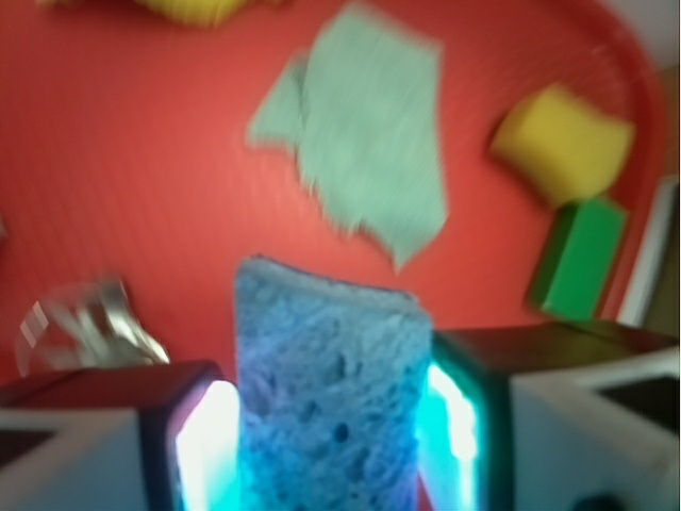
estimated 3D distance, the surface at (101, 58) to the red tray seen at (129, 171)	61 millimetres
